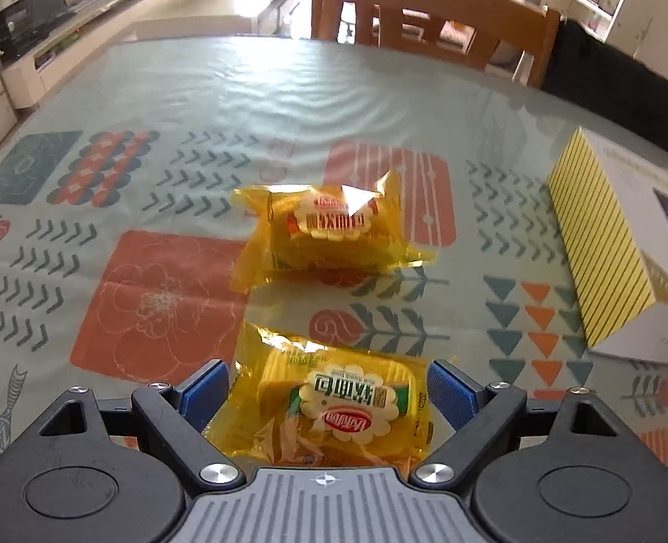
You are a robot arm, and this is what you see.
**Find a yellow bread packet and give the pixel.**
(334,403)

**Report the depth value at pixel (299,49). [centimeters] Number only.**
39.7

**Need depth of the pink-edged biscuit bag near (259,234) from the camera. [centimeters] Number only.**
Not in the image

